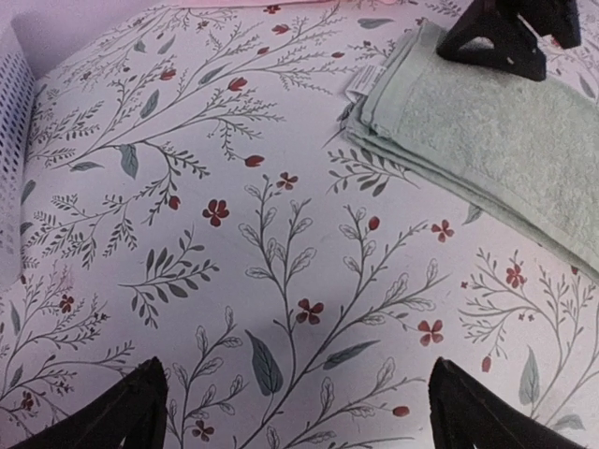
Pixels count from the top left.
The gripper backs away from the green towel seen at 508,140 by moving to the left.
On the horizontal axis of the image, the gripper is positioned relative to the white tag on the left.
